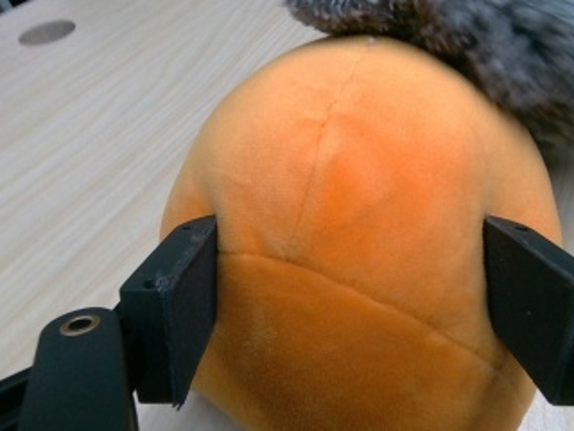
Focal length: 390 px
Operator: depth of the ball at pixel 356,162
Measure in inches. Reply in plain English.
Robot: The ball at pixel 356,162 is at a depth of 3.2in.
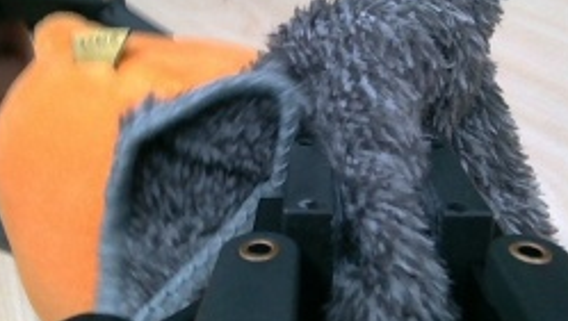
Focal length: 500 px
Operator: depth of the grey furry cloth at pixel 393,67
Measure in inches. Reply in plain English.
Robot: The grey furry cloth at pixel 393,67 is at a depth of 3.5in.
